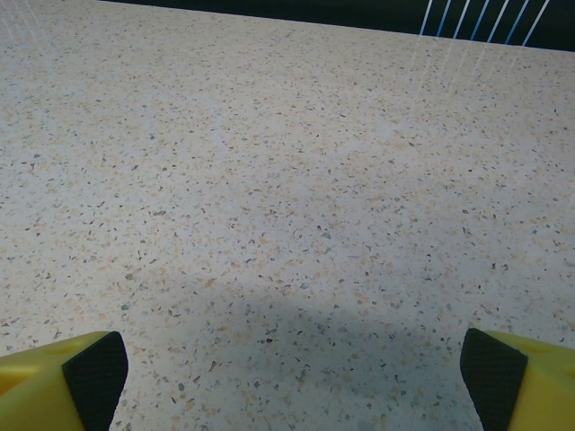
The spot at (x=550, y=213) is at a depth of 221 mm.
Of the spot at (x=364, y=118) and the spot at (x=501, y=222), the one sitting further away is the spot at (x=364, y=118).
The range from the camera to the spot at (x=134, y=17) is 380 mm.
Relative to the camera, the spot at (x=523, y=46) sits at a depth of 358 mm.
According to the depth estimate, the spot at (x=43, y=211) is 212 mm from the camera.
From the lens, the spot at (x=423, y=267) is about 194 mm away.
